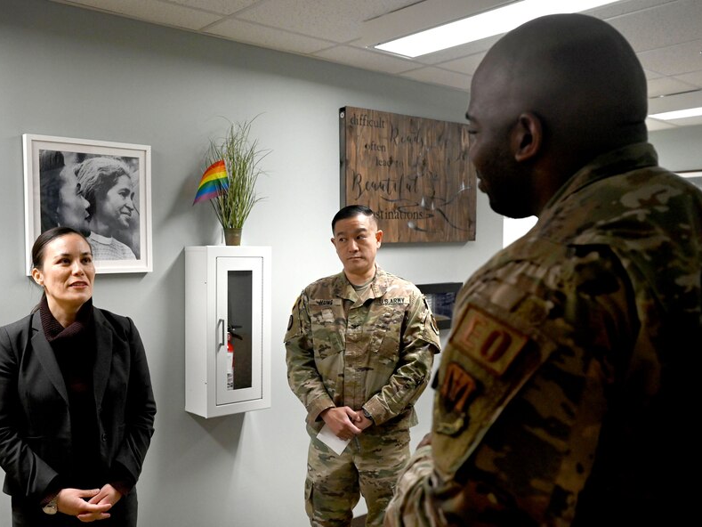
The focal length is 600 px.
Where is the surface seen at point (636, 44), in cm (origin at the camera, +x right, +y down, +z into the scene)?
(142, -109, 298)

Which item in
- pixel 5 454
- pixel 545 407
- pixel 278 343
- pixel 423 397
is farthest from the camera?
pixel 423 397

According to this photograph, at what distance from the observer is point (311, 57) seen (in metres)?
3.22

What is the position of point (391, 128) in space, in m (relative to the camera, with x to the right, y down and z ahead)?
(0.24, -0.81, 3.57)

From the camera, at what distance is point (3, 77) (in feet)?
7.50

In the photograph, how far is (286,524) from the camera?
3185mm

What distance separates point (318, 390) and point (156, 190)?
3.83 feet

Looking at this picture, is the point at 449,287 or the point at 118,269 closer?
the point at 118,269

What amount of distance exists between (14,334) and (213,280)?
91cm

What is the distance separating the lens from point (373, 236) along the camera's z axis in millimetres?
2518

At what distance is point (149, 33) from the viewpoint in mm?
2641

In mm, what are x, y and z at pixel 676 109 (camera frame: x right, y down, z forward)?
(2478, -1175, 4558)

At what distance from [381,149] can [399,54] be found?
1.86 feet

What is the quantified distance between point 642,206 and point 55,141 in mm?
2335

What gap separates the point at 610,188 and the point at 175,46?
2.52m

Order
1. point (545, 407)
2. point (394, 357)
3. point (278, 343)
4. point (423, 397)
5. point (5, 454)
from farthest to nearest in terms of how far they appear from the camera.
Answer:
point (423, 397) → point (278, 343) → point (394, 357) → point (5, 454) → point (545, 407)

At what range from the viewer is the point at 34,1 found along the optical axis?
7.67 ft

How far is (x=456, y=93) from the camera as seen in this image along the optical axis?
4051 mm

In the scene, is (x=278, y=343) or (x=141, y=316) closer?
(x=141, y=316)

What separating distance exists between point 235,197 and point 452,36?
4.26 feet

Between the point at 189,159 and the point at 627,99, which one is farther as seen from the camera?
the point at 189,159

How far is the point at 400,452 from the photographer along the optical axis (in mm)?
2384

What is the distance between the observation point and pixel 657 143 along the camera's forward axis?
5490 mm
